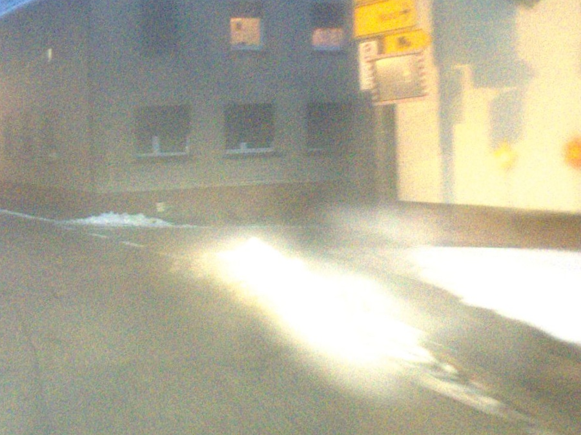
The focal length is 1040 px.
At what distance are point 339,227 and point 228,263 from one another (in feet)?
58.6

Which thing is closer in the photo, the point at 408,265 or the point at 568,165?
the point at 408,265

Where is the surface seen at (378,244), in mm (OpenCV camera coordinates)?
(1367, 395, 16451)

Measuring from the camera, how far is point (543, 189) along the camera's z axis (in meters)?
15.2

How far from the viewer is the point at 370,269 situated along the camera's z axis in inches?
543

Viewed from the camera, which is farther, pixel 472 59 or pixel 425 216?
pixel 425 216

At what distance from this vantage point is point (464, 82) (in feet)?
53.7

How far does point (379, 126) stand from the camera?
16141 mm

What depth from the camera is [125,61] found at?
1168 inches

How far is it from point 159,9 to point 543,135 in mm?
17519

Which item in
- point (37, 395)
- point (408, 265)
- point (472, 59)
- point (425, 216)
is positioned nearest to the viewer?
point (37, 395)

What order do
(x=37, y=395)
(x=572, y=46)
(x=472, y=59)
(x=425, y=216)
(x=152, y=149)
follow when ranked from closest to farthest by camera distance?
(x=37, y=395) → (x=572, y=46) → (x=472, y=59) → (x=425, y=216) → (x=152, y=149)

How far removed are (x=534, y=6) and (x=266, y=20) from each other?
58.5 ft

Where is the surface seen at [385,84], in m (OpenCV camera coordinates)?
(1.41, -1.89, 15.63)

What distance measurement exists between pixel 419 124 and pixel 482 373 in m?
9.82

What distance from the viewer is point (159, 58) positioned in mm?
30153

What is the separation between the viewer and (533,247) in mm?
15278

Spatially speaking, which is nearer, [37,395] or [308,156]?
[37,395]

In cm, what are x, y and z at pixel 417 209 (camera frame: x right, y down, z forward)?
(210, -14, 1764)

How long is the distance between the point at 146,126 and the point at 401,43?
16127 millimetres

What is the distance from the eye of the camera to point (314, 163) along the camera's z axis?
33.0m

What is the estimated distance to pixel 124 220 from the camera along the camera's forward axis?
28350 millimetres

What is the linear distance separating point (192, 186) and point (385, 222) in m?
15.0
